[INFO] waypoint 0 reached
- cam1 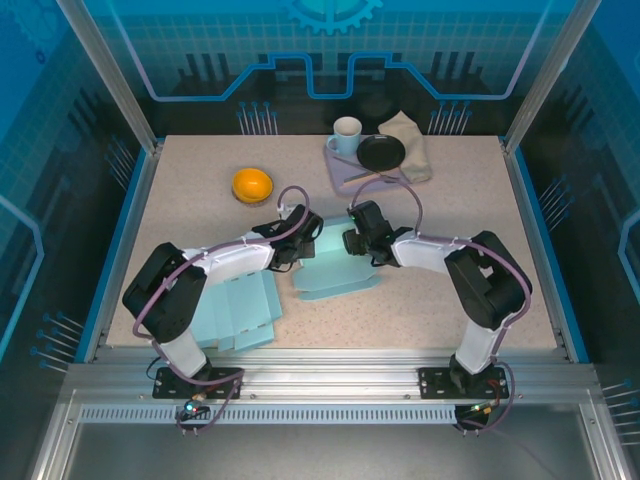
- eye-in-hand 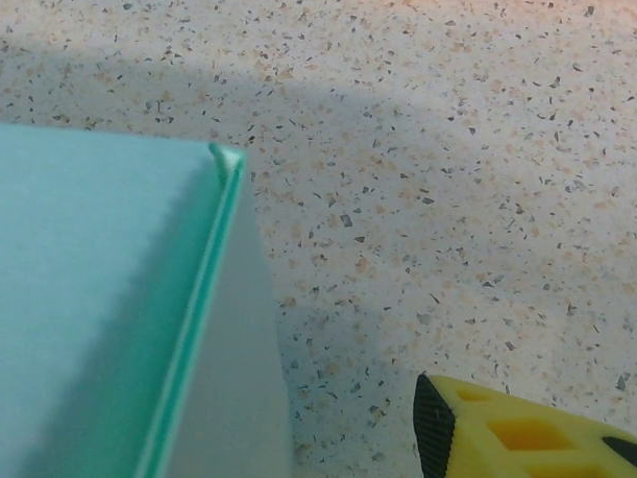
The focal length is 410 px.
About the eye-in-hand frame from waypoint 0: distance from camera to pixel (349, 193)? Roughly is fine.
Roughly 14cm.

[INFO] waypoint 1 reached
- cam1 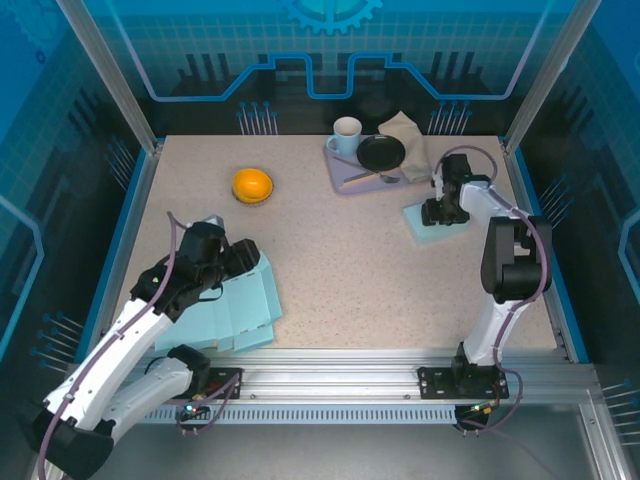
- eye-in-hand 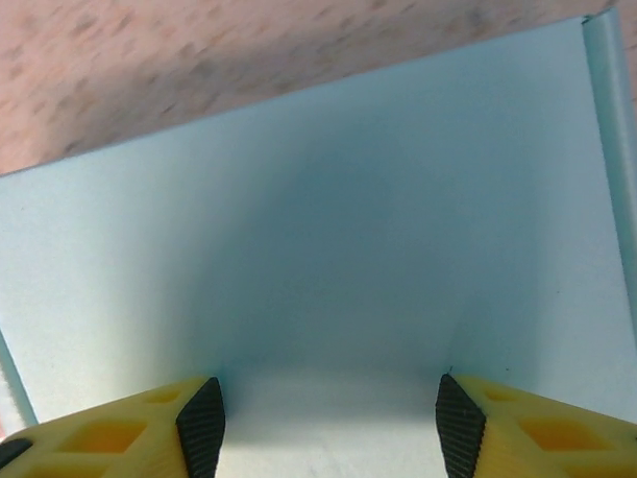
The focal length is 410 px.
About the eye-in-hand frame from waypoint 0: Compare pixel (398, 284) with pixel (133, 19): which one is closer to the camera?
Pixel (398, 284).

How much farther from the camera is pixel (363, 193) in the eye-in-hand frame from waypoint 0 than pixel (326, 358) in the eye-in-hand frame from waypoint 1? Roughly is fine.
4cm.

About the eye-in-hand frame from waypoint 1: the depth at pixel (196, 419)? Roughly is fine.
Roughly 8cm.

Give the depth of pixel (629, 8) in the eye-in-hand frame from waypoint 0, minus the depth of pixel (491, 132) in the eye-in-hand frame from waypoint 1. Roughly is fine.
7cm.

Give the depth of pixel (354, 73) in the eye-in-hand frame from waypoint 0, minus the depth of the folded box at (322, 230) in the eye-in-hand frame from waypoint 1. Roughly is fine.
6cm.

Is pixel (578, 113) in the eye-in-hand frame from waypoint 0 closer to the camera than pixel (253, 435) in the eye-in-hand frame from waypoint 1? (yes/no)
No.

